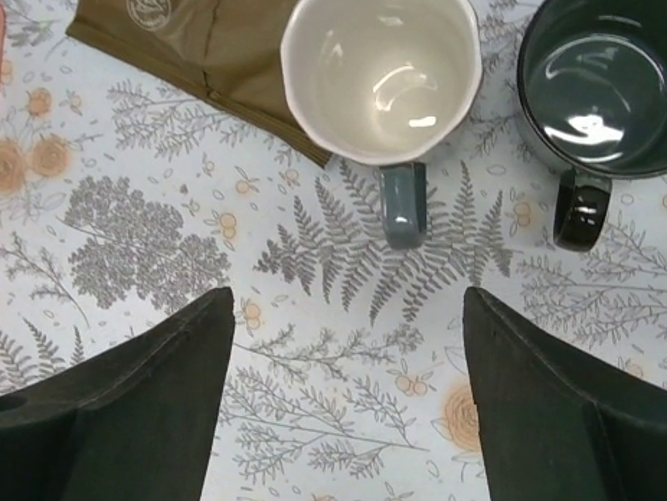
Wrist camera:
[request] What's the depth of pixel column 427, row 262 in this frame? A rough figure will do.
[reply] approx. 34 cm
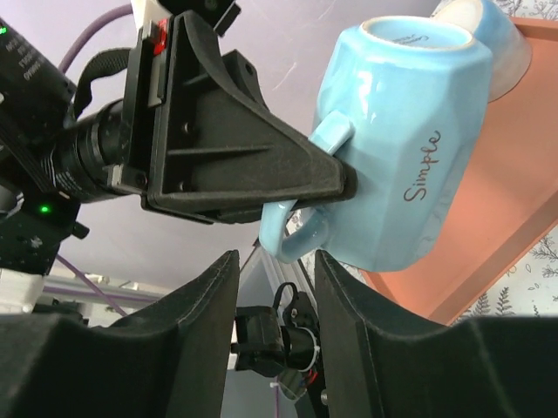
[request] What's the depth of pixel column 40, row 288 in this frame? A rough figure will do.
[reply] approx. 29 cm
